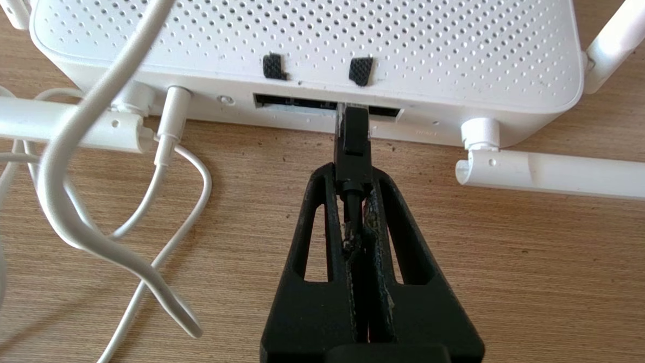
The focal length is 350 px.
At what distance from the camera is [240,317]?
0.13 meters

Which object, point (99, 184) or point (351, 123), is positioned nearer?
point (351, 123)

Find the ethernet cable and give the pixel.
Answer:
(353, 148)

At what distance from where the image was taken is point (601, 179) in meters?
0.13

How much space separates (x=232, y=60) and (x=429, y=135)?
8.6 cm

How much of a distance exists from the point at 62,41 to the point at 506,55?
0.16 m

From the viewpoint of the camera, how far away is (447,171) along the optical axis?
157 mm

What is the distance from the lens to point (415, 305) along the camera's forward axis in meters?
0.07

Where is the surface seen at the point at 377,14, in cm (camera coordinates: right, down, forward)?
(2.1, -6.3, 13.3)

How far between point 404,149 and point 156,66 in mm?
106

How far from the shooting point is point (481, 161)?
5.07 inches

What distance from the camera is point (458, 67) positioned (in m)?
0.13

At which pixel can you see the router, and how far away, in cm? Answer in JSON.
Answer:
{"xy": [308, 41], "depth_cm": 12.9}

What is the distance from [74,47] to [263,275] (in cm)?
10.7

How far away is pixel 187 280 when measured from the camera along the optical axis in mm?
136

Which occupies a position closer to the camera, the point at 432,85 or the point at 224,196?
the point at 432,85

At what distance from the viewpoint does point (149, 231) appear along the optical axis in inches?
5.54

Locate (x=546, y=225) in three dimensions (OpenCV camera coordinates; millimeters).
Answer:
(99, 19, 152)
